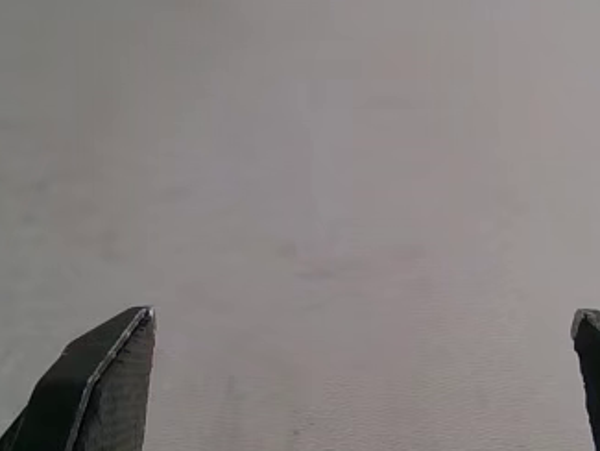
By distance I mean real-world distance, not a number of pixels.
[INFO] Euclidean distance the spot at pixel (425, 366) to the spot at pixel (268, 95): 10.6 centimetres
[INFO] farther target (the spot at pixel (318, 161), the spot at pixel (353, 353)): The spot at pixel (318, 161)
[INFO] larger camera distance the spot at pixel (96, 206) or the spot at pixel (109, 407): The spot at pixel (96, 206)
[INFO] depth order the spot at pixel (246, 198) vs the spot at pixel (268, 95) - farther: The spot at pixel (268, 95)
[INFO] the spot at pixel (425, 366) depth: 18.6 centimetres
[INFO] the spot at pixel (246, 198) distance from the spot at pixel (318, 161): 2.9 centimetres
